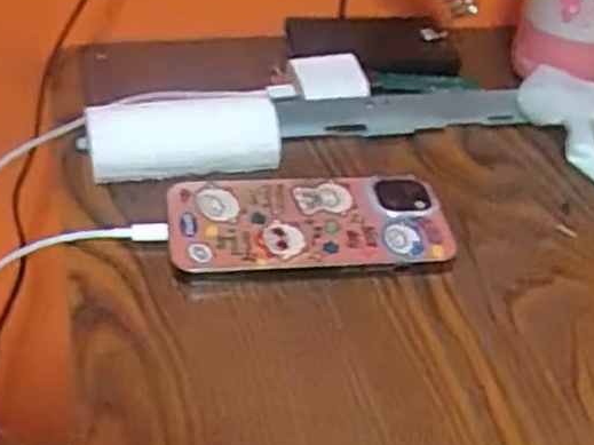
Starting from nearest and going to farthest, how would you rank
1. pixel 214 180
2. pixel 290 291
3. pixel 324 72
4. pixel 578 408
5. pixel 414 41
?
pixel 578 408 < pixel 290 291 < pixel 214 180 < pixel 324 72 < pixel 414 41

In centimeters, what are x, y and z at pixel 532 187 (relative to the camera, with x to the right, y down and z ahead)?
(13.2, -2.0, 45.6)

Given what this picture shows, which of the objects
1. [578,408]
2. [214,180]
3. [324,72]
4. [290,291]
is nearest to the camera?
[578,408]

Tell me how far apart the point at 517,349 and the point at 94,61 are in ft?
1.125

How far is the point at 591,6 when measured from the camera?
0.481 meters

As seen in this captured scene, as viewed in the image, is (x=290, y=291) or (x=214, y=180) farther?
(x=214, y=180)

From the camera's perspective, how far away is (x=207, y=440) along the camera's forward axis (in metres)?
0.325

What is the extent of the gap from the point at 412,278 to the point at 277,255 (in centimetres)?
6.7

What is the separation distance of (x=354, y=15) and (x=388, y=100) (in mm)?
86

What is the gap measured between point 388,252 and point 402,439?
0.102 meters

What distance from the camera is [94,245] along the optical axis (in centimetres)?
40.3

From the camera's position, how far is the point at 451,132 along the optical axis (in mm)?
492

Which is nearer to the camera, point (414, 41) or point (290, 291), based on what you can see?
point (290, 291)

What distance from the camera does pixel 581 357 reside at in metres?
0.364

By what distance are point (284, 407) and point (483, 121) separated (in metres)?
0.244

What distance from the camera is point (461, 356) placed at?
14.26 inches

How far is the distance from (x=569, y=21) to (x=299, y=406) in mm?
299

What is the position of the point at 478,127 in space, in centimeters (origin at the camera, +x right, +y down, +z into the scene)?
(11.1, -5.8, 49.6)

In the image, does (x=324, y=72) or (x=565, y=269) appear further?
(x=324, y=72)

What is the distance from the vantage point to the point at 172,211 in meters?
0.408

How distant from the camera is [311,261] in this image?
0.390 m

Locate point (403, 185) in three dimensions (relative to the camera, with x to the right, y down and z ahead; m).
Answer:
(0.055, -0.019, 0.423)

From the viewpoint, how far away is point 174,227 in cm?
40.1
